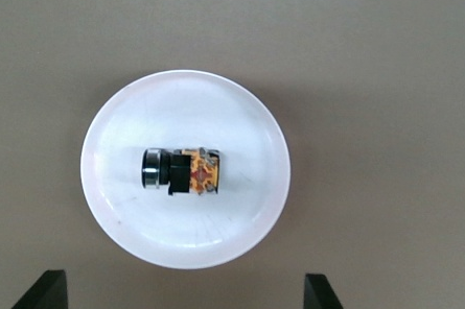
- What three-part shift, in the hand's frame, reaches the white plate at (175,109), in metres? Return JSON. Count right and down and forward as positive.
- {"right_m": -0.023, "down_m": -0.061, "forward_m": 0.203}
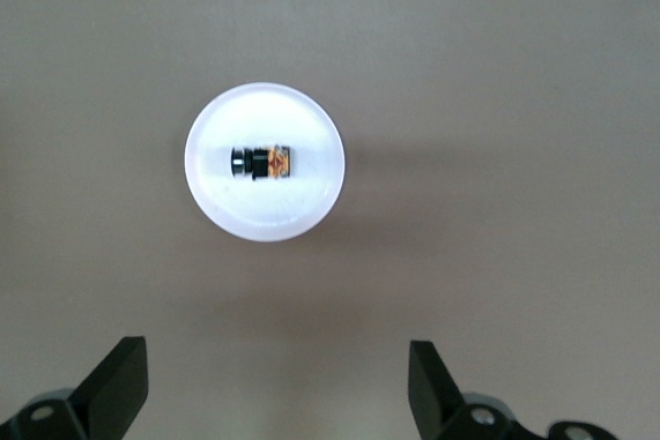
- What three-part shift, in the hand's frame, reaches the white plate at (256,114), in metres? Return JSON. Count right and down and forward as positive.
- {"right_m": -0.050, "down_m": -0.103, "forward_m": 0.369}
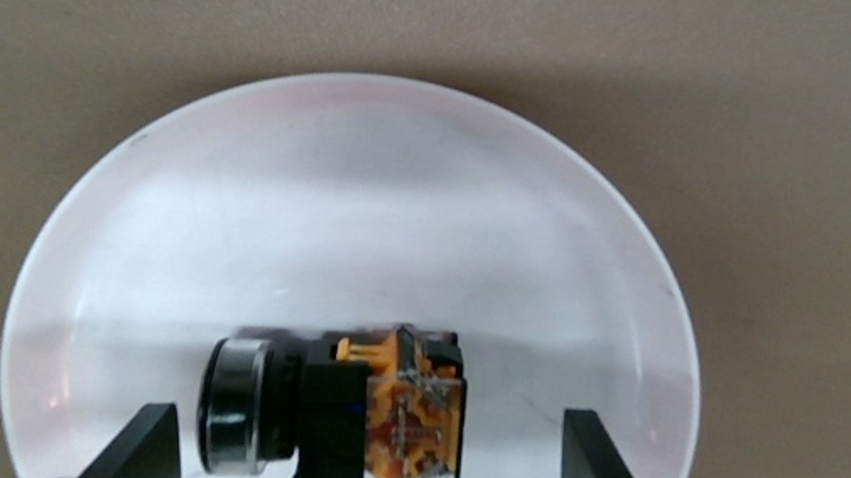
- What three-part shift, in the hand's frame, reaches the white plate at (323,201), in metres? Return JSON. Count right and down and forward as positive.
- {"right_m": -0.015, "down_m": -0.054, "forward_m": 0.017}
